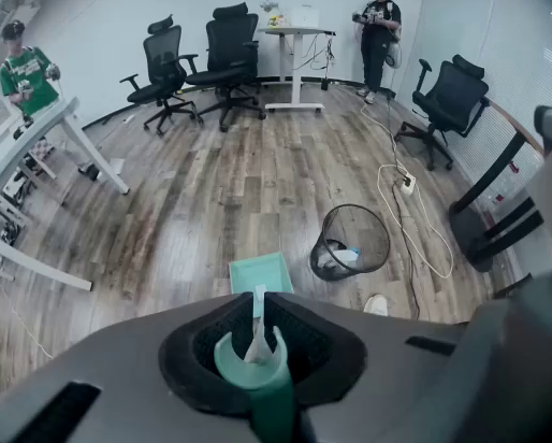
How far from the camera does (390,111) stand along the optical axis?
161.8 cm

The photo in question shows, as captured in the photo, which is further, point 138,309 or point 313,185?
point 313,185

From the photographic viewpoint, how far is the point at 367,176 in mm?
982

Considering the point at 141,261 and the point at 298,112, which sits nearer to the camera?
the point at 141,261

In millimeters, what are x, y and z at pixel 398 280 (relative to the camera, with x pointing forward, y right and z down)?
(671, 591, 282)

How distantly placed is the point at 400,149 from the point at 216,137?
1584 mm

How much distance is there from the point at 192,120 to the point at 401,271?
205.2 cm

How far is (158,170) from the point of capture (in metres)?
0.986

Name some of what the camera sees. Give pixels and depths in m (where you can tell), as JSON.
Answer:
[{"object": "dustpan", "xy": [260, 273]}, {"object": "trash can", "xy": [352, 242], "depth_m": 0.701}]

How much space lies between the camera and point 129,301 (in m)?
0.560

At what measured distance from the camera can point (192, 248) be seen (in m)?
0.716

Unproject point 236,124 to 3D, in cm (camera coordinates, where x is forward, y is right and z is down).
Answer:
(127.4, -33.7, -87.3)

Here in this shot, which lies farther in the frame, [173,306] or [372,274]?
[372,274]

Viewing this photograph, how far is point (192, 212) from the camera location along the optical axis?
81.5 cm

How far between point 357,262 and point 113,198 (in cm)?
157.7

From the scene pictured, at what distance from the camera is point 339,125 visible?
130.3cm

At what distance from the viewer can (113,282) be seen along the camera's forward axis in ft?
1.932

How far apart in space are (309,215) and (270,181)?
313 mm
